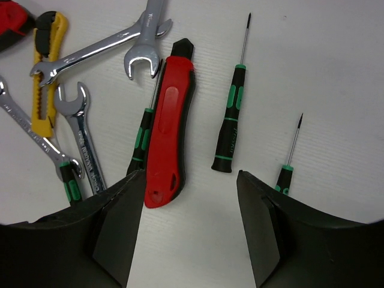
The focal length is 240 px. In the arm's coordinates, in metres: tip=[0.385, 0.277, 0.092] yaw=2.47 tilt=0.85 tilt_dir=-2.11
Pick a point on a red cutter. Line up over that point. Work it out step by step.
Red cutter: at (168, 137)
Spot straight below the gripper: (203, 163)
Offset right in the picture ≈ -0.030 m
Offset up in the picture ≈ 0.025 m
Picture right, in the arm's axes = (cos(yaw), sin(yaw)) = (cos(2.47), sin(2.47)) = (-0.783, 0.622)
Picture up, in the arm's axes = (-sin(yaw), cos(yaw)) = (-0.622, -0.783)
Move = offset right × picture right + offset up × picture up = -0.030 × (-0.783, 0.622) + 0.025 × (-0.622, -0.783) = (0.008, -0.038) m
New position = tip + move = (0.385, 0.277) + (0.008, -0.038) = (0.393, 0.239) m
Distance to move = √(0.008² + (-0.038)²) = 0.039 m
Lined up before the move (within 0.02 m)? 0.039 ≥ 0.02, so no
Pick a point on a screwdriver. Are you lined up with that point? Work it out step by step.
Screwdriver: at (231, 126)
Spot straight below the gripper: (203, 163)
Offset right in the picture ≈ 0.026 m
Offset up in the picture ≈ 0.033 m
Picture right, in the arm's axes = (cos(yaw), sin(yaw)) = (cos(2.47), sin(2.47)) = (-0.783, 0.622)
Picture up, in the arm's axes = (-sin(yaw), cos(yaw)) = (-0.622, -0.783)
Move = offset right × picture right + offset up × picture up = 0.026 × (-0.783, 0.622) + 0.033 × (-0.622, -0.783) = (-0.041, -0.010) m
New position = tip + move = (0.385, 0.277) + (-0.041, -0.010) = (0.344, 0.267) m
Distance to move = √((-0.041)² + (-0.010)²) = 0.042 m
Lined up (within 0.02 m)? 0.042 ≥ 0.02, so no
